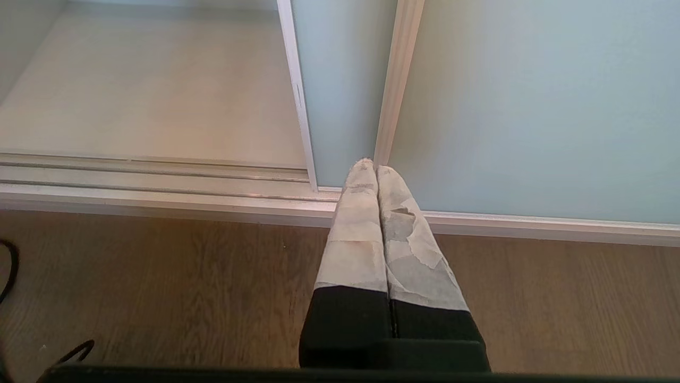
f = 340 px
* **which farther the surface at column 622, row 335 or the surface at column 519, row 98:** The surface at column 622, row 335
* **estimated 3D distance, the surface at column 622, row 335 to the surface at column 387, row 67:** 69.2 cm
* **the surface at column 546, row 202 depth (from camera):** 61.1 cm
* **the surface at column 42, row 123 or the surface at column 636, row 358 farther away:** The surface at column 42, row 123
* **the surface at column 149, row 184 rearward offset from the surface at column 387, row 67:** 29.4 cm
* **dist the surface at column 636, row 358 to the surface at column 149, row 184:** 100.4 cm
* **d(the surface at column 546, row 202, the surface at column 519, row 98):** 30.2 cm
